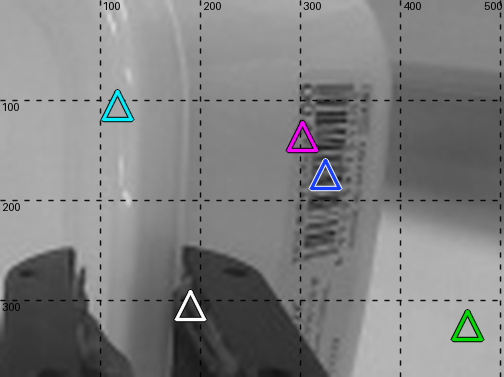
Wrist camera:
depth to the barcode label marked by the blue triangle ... 15.2 cm.
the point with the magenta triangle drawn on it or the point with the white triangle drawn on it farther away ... The point with the magenta triangle drawn on it.
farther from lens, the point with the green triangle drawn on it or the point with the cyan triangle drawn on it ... The point with the green triangle drawn on it.
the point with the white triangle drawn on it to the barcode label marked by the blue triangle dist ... 6.2 cm.
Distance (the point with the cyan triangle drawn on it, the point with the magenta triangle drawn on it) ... 5.0 cm.
